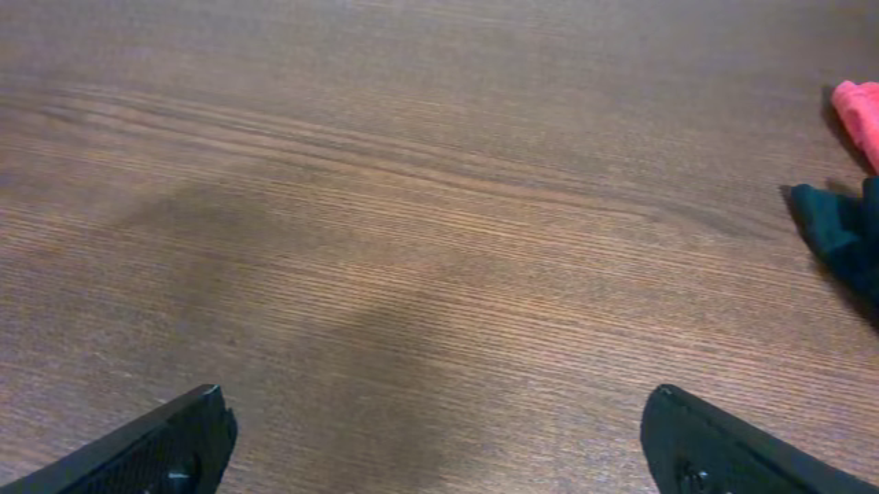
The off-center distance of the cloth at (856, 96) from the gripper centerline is 0.277 m right.
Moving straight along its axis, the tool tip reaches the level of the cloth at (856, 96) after 0.238 m.
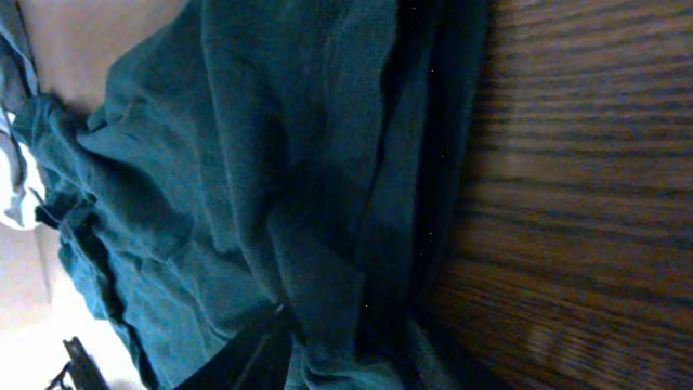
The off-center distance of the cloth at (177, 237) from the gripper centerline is 0.090 m left.
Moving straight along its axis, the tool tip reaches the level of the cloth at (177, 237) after 0.088 m.
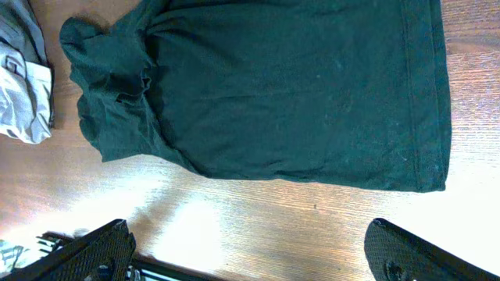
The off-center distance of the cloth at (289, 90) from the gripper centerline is 0.050 m right.
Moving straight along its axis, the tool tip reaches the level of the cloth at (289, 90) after 0.238 m.
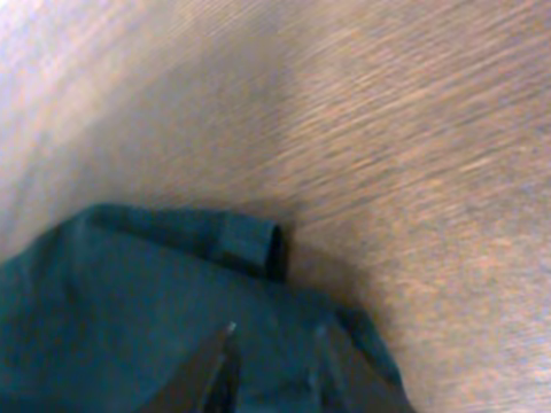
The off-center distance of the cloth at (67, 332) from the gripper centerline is 0.114 m left.
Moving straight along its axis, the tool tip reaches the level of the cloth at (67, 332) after 0.083 m.
